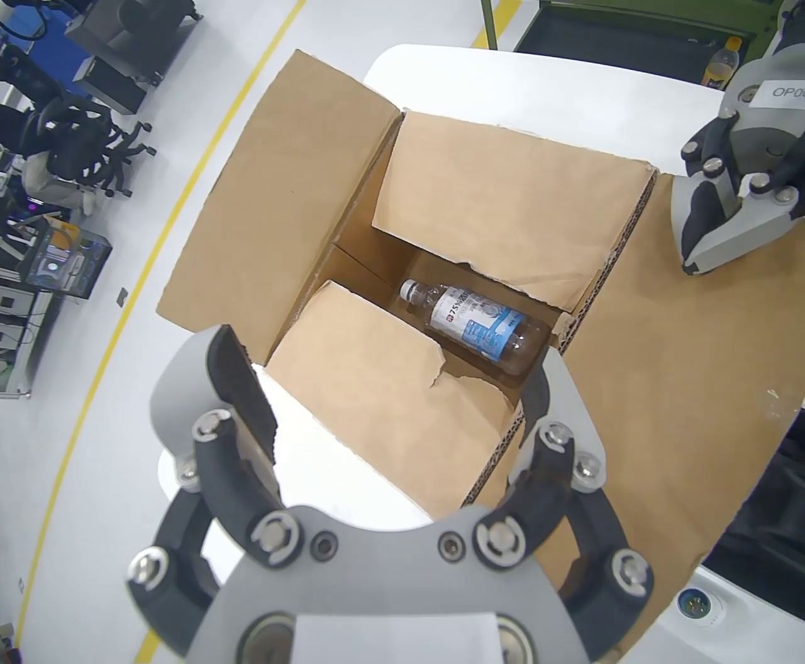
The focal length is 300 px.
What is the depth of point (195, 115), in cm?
210.8
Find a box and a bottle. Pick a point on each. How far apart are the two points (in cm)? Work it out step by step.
Box: at (303, 165), depth ~ 29.6 cm
Bottle: at (490, 328), depth ~ 32.1 cm
Gap in the image plane ~ 25.5 cm
Depth gap = 32.1 - 29.6 = 2.5 cm
Total distance = sqrt(gap in the image plane**2 + depth gap**2) = sqrt(25.5**2 + 2.5**2) = 25.6 cm
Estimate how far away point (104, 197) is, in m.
2.491
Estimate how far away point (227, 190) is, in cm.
29.1
